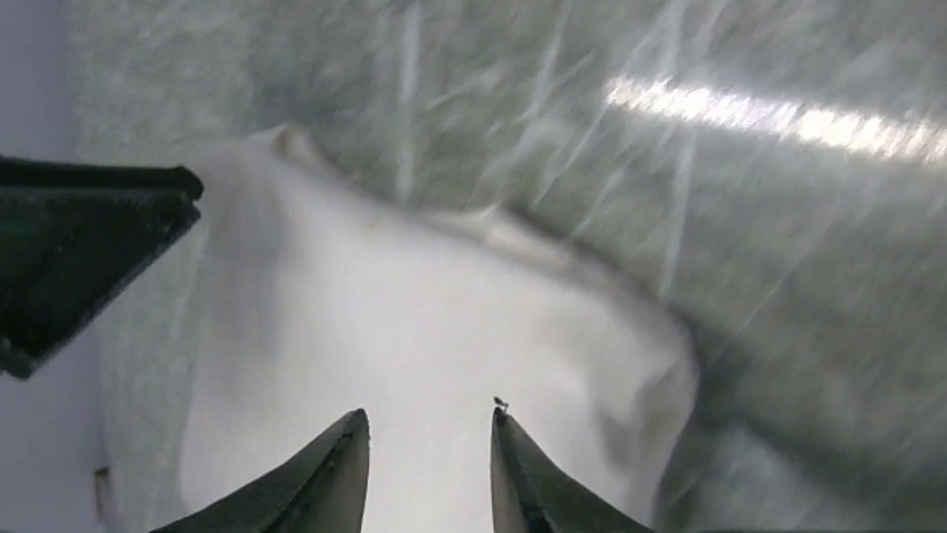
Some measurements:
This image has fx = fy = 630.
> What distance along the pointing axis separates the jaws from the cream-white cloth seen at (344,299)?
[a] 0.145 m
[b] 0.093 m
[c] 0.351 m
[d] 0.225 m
b
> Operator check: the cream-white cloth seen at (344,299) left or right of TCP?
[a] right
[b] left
b
